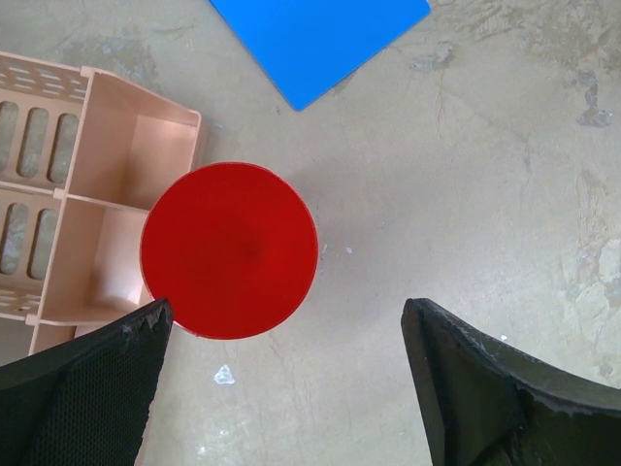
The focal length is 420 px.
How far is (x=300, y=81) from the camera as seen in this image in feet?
1.19

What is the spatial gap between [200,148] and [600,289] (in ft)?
1.27

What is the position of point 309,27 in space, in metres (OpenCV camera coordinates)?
(-0.001, -0.179, 0.365)

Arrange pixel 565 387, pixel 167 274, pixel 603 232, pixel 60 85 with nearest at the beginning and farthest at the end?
pixel 565 387, pixel 167 274, pixel 60 85, pixel 603 232

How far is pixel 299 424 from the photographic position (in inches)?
14.10

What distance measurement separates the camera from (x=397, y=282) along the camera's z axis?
14.57 inches

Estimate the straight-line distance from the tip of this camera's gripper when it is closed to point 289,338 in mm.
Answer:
222

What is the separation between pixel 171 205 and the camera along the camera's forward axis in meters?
0.20

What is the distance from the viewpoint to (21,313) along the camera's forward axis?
264 millimetres

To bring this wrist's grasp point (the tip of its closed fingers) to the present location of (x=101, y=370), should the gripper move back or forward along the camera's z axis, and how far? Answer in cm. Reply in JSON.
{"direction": "back", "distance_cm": 5.0}

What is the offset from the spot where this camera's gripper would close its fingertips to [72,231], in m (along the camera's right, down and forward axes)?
(-0.153, -0.027, 0.129)

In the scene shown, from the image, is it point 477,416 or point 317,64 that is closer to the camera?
point 477,416

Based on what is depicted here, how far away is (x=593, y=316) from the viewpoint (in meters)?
0.39

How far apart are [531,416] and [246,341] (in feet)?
1.01

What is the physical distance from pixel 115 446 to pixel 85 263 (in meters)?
0.23

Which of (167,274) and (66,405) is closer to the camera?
(66,405)

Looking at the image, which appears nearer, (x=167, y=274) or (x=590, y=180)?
(x=167, y=274)

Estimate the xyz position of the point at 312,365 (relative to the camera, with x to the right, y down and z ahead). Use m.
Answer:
(0.002, 0.115, 0.361)

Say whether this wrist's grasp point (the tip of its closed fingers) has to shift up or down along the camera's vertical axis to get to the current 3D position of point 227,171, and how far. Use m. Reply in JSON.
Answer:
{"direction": "up", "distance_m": 0.056}

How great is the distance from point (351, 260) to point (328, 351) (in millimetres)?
82

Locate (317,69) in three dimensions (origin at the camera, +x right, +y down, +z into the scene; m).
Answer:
(0.007, -0.143, 0.365)

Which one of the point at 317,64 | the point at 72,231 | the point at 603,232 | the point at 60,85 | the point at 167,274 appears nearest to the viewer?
the point at 167,274

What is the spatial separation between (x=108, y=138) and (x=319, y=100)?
175mm

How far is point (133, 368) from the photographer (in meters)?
0.12

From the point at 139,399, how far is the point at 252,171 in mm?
116

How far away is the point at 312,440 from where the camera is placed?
35.9cm

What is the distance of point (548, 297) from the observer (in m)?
0.38
